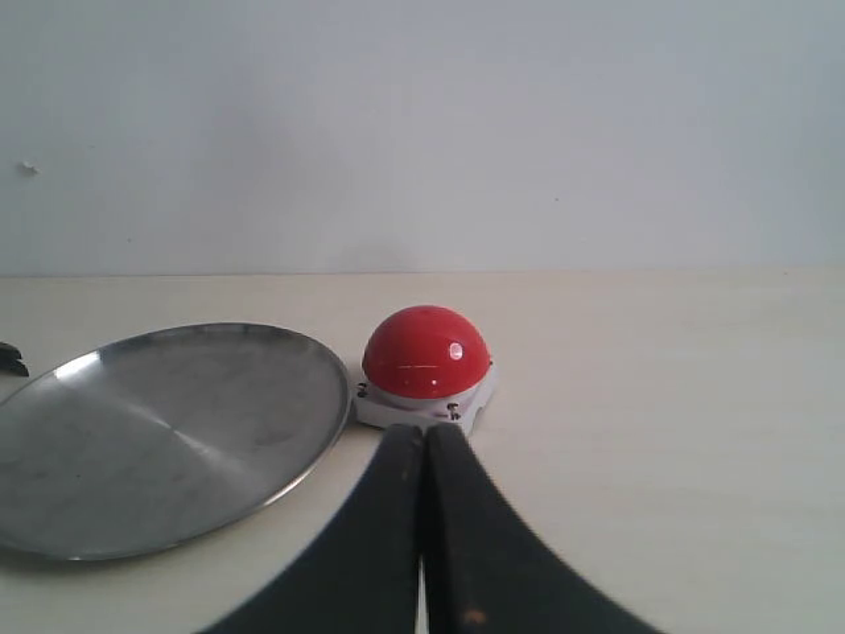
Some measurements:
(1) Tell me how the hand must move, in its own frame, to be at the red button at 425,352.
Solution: 0.8 cm to the right; 12.4 cm down; 30.7 cm forward
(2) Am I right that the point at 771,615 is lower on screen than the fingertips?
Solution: yes
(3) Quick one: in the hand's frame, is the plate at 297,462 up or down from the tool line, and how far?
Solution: 18.6 cm down
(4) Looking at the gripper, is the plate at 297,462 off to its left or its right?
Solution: left
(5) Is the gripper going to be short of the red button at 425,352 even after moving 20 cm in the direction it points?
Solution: yes
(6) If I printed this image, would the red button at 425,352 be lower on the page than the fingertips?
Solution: no
